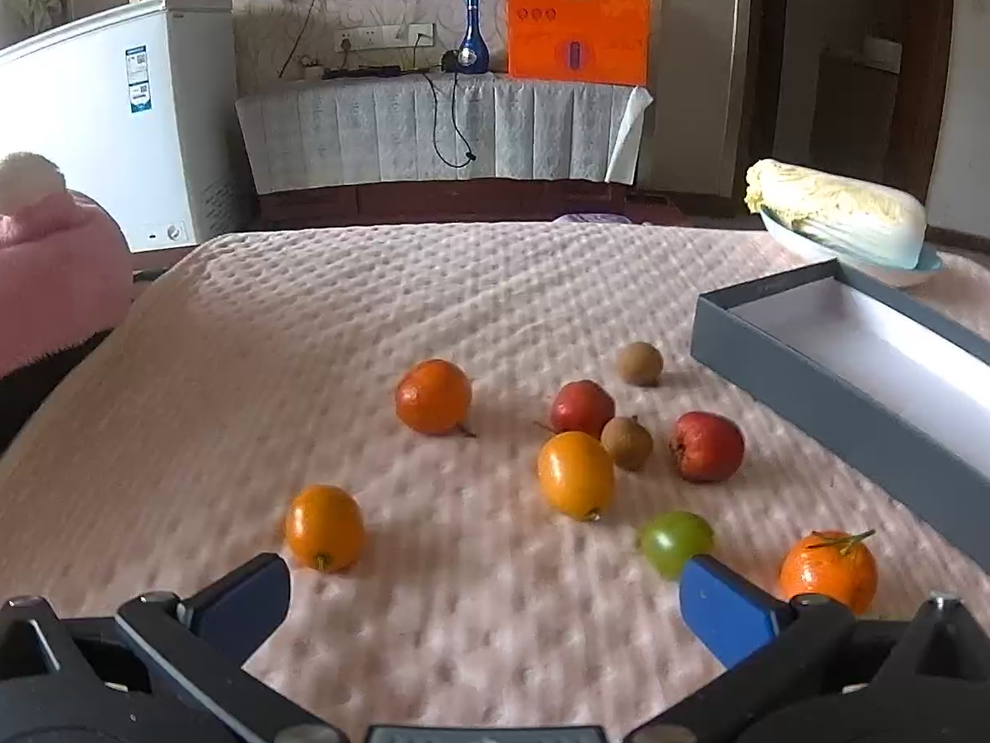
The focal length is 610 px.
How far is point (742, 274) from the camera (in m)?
0.48
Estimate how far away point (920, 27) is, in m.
1.70
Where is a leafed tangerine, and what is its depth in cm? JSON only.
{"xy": [829, 570], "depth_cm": 19.1}
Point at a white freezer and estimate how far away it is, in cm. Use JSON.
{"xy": [84, 114], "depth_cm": 129.3}
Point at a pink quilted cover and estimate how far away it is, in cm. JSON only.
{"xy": [489, 301], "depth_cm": 42.5}
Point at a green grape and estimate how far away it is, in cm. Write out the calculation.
Pixel: (676, 541)
Edges: (649, 563), (701, 517)
Apparent span = √((701 − 649)² + (563 − 517)²) = 69 px
True span ≈ 2.7 cm
Distance = focal length × true span / apparent span = 610 × 2.7 / 69 = 23.9 cm
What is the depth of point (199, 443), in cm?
29.1
